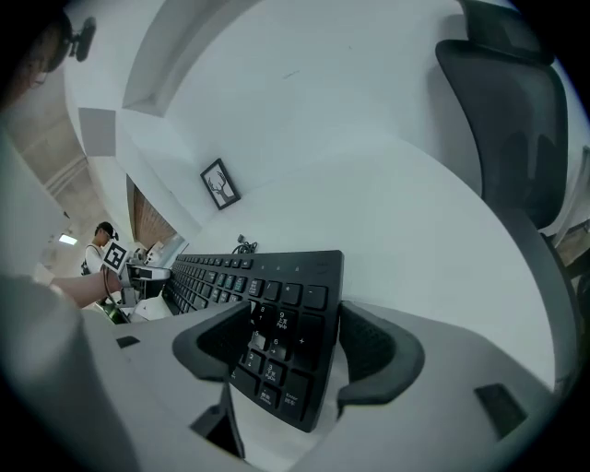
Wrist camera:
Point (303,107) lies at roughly 12.4 inches from the camera.
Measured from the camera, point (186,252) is 17.9 inches away.
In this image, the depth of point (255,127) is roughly 15.4 inches.
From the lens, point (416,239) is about 4.4 inches away.
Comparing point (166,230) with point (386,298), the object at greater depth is point (166,230).
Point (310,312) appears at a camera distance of 3.5 inches.
